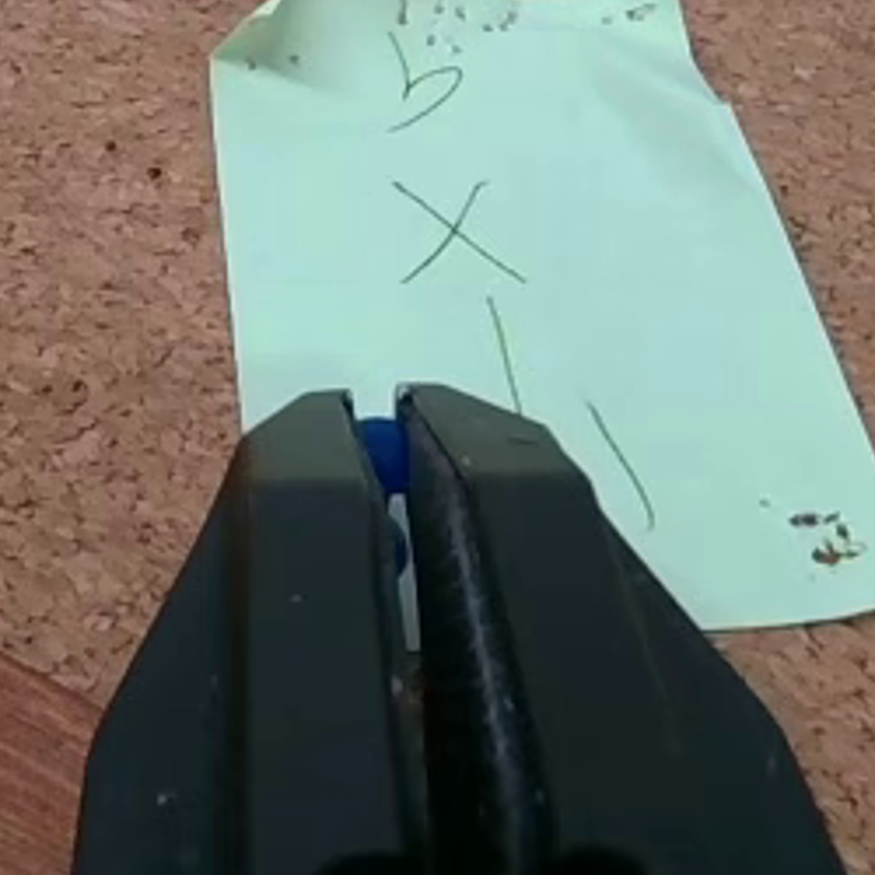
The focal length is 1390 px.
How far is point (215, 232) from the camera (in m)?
0.132
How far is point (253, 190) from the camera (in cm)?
13.6
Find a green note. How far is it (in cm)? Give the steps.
Location: (554, 292)
Endpoints: (234, 328), (802, 276)
Apparent size = √((802 - 234)² + (328 - 276)²) = 570 px
Physical size ≈ 5.4 cm
Distance = focal length · physical size / apparent size = 1390 · 5.4 / 570 = 13.2 cm
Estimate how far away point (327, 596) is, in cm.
7.3
